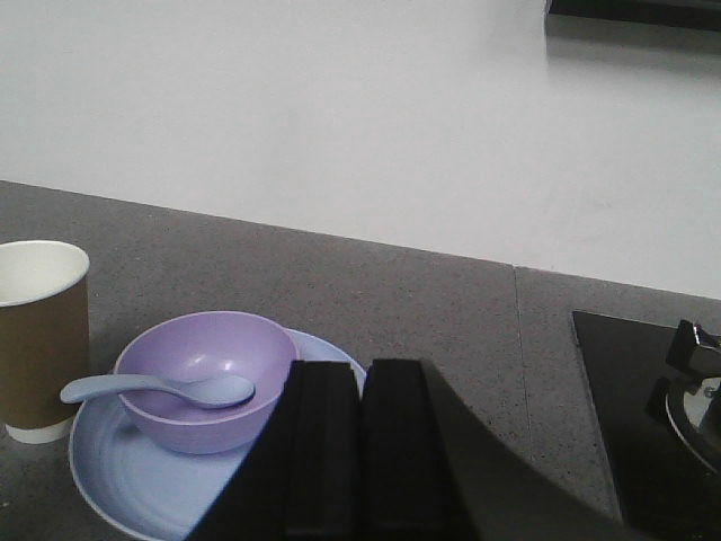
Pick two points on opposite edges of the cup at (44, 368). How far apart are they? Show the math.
Real size ≈ 14.8 cm
Edges: (44, 240), (44, 442)
Apparent size = 442 - 240 = 202 px
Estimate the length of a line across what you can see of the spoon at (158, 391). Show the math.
Real size ≈ 14.5 cm
Edges: (61, 390), (254, 392)
Apparent size = sqrt((254 - 61)^2 + (392 - 390)^2) = 193 px
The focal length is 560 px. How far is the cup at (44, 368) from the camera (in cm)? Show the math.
Distance from the camera = focal length * real size / apparent size = 560 * 14.8 / 202 = 41.0 cm
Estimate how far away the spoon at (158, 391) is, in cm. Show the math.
Distance from the camera = focal length * real size / apparent size = 560 * 14.5 / 193 = 42.1 cm
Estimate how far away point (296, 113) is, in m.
0.709
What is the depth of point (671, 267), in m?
0.698
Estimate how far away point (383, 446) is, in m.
0.086
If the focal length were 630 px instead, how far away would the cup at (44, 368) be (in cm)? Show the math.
Distance from the camera = focal length * real size / apparent size = 630 * 14.8 / 202 = 46.2 cm
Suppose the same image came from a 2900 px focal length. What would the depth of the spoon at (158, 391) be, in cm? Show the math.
Distance from the camera = focal length * real size / apparent size = 2900 * 14.5 / 193 = 217.9 cm
